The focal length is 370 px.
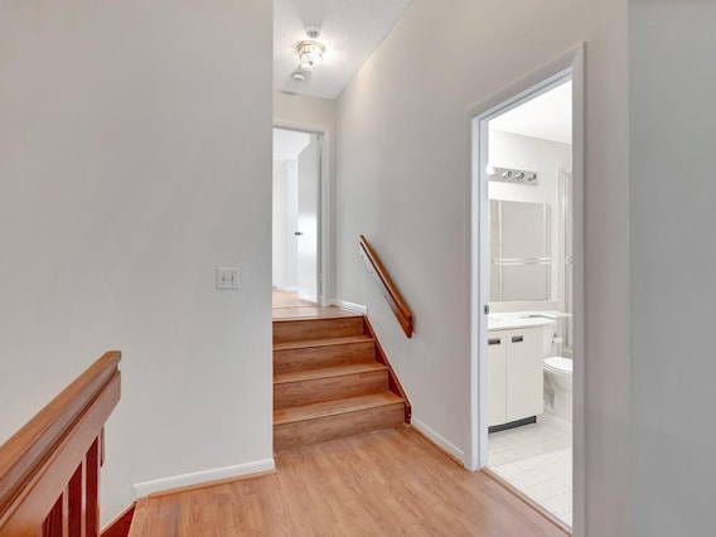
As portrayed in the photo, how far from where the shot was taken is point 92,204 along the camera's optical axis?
5.97 feet

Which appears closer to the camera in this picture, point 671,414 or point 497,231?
point 671,414

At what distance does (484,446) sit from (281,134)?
439 cm

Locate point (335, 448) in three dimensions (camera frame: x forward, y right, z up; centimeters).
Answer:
(241, -14, -118)

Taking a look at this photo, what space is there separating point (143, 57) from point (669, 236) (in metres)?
2.40

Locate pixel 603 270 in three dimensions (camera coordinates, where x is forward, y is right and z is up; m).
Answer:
(1.38, 0.93, -0.01)

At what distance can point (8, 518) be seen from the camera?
490 mm

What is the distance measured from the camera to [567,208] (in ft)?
11.6

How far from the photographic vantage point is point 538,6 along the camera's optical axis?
1.63 meters

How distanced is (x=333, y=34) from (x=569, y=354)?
360 centimetres

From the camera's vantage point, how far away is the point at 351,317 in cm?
332

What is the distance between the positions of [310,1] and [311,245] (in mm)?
2382

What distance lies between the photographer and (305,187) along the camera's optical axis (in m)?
4.51

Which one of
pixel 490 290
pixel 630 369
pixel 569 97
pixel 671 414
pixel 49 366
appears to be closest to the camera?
pixel 671 414

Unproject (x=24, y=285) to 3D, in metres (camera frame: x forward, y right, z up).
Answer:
(1.69, -1.52, -0.08)

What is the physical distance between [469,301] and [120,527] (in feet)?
6.92

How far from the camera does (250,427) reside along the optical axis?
2.13 m

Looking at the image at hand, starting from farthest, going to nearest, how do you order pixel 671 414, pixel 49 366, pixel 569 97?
pixel 569 97 > pixel 49 366 > pixel 671 414

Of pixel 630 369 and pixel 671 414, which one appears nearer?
pixel 671 414

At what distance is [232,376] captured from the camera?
210 centimetres

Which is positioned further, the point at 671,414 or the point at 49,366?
the point at 49,366

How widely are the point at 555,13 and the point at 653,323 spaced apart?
1.34 m

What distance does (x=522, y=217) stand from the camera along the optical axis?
344cm
